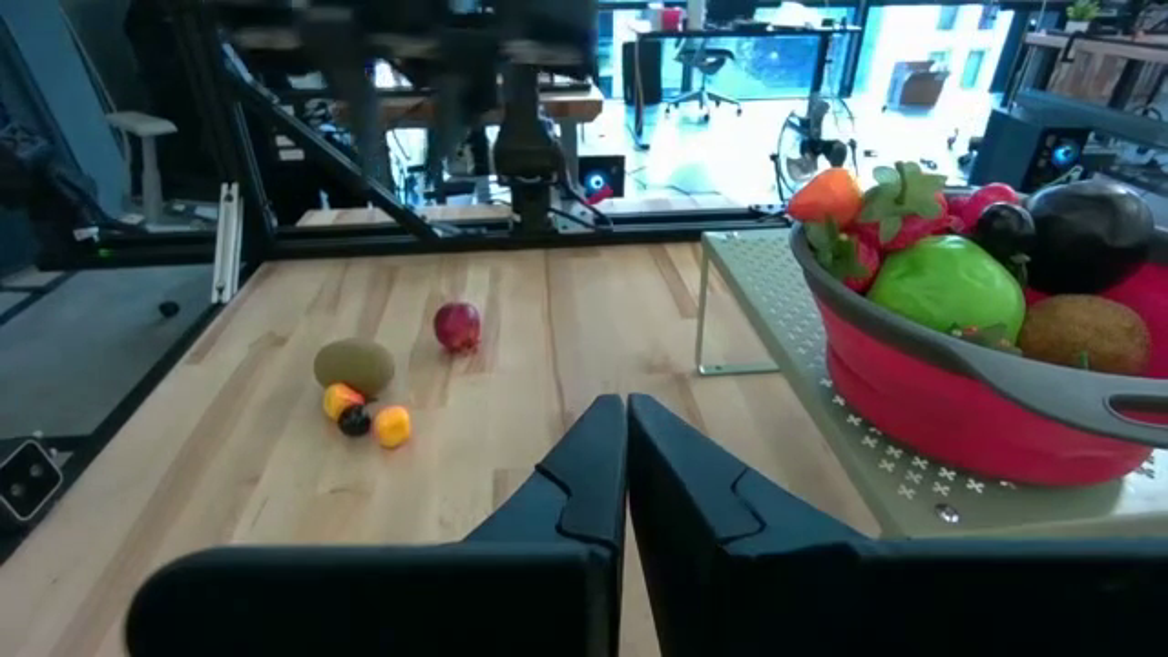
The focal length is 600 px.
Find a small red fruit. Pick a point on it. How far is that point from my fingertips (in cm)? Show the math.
Where the fingertips would meet: at (640, 429), depth ~ 10.9 cm
Small red fruit: at (457, 318), depth ~ 57.8 cm
Ahead = object depth - fingertip depth = 57.8 - 10.9 = 46.9 cm
Right of the fingertips ~ -13.2 cm
Down from the fingertips ~ -2.8 cm
Total distance = sqrt(ahead**2 + right**2 + down**2) = sqrt(46.9**2 + (-13.2)**2 + (-2.8)**2) = 48.8 cm
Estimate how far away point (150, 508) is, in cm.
42.0
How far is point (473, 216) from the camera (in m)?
0.863
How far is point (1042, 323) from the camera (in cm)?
26.0
